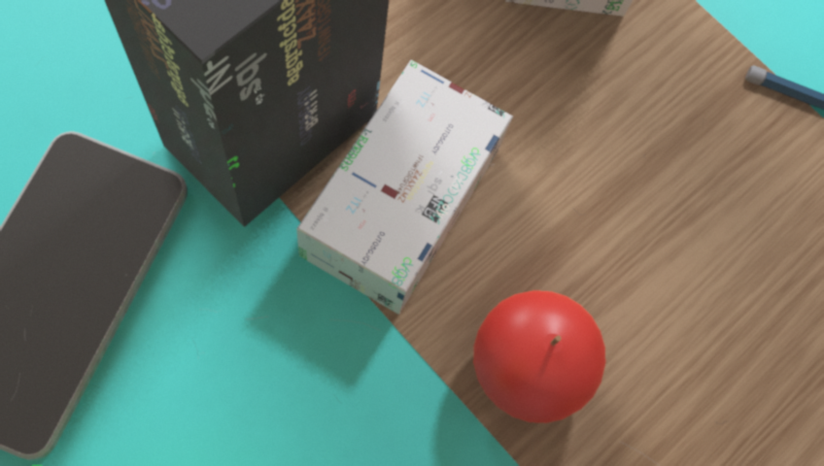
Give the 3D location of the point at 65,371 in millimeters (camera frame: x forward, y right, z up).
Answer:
(431, -166, -66)

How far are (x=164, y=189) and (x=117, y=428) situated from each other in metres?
0.122

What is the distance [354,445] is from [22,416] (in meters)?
0.156

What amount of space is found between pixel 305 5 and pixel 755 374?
0.300m

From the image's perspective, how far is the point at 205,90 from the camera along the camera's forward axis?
333mm

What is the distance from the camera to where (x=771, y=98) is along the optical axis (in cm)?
52.5

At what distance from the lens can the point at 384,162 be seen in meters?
0.442

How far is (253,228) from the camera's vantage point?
18.56 inches

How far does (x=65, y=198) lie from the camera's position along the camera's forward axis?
1.507 ft

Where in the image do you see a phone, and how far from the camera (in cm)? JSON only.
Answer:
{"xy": [72, 278], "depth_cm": 44.6}

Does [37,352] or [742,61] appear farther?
[742,61]

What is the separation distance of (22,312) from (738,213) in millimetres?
379

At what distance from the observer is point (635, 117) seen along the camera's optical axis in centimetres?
51.3

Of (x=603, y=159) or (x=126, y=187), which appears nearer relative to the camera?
(x=126, y=187)

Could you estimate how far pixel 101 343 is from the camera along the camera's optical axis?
0.437 metres

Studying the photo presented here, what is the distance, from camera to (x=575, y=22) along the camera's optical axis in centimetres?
53.0

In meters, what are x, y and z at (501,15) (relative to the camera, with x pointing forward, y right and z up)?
(0.528, 0.053, 0.128)
